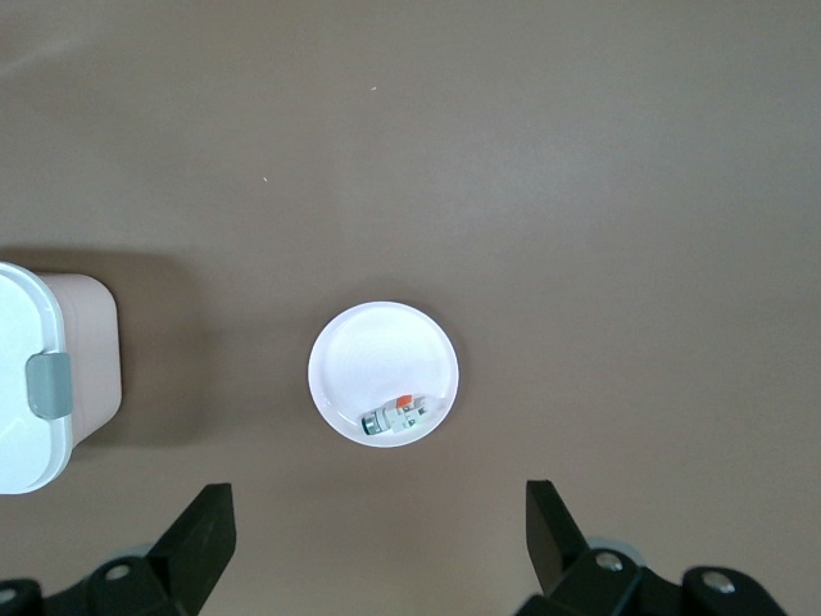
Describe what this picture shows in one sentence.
A small white and orange part with a metallic end sits on a round white dish on a plain grey-brown surface, with a white lidded container at the left and two gripper fingers at the bottom.

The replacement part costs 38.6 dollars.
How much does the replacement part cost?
The replacement part costs 38.6 dollars.

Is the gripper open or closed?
The gripper is open.

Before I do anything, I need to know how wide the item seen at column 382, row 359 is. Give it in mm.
185 millimeters

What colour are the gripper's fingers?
Black

